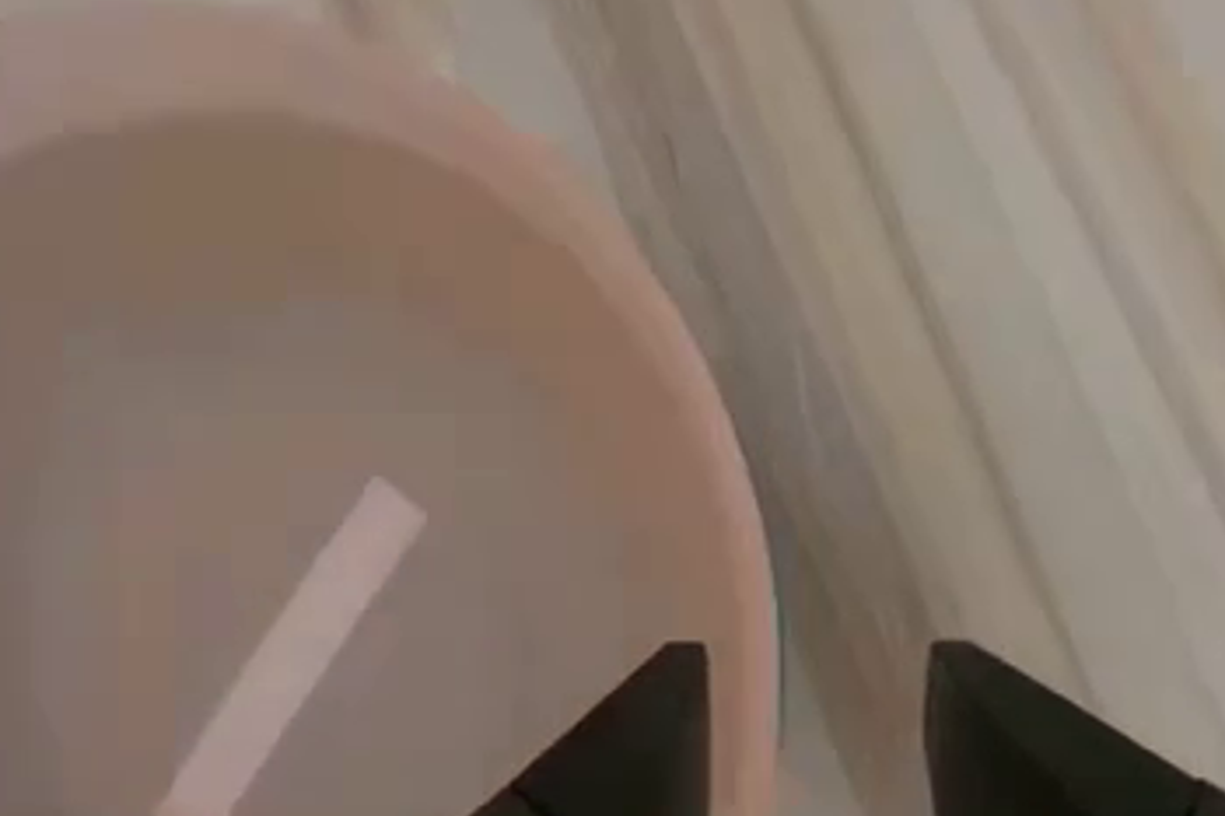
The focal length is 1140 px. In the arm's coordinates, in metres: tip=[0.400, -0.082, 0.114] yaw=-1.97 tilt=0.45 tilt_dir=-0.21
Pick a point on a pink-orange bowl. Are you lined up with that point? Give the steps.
Pink-orange bowl: pixel (141, 555)
Where the gripper would land: (838, 631)
Error right in the picture ≈ -0.134 m
Error up in the picture ≈ 0.015 m
Picture right, in the arm's axes = (cos(yaw), sin(yaw)) = (cos(-1.97), sin(-1.97)) = (-0.389, -0.921)
Picture up, in the arm's axes = (-sin(yaw), cos(yaw)) = (0.921, -0.389)
Move = error right · picture right + error up · picture up = -0.134 · (-0.389, -0.921) + 0.015 · (0.921, -0.389) = (0.066, 0.118) m
Goal = tip + move = (0.400, -0.082) + (0.066, 0.118) = (0.466, 0.036) m
Distance to move = √(0.066² + 0.118²) = 0.135 m
Lined up (within 0.02 m)? 0.135 ≥ 0.02, so no
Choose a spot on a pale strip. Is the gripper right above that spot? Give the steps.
Pale strip: pixel (288, 667)
Where the gripper would land: (838, 631)
Error right in the picture ≈ -0.108 m
Error up in the picture ≈ -0.007 m
Picture right, in the arm's axes = (cos(yaw), sin(yaw)) = (cos(-1.97), sin(-1.97)) = (-0.389, -0.921)
Picture up, in the arm's axes = (-sin(yaw), cos(yaw)) = (0.921, -0.389)
Move = error right · picture right + error up · picture up = -0.108 · (-0.389, -0.921) + (-0.007) · (0.921, -0.389) = (0.036, 0.102) m
Goal = tip + move = (0.400, -0.082) + (0.036, 0.102) = (0.436, 0.020) m
Distance to move = √(0.036² + 0.102²) = 0.108 m
Lined up (within 0.02 m)? 0.108 ≥ 0.02, so no
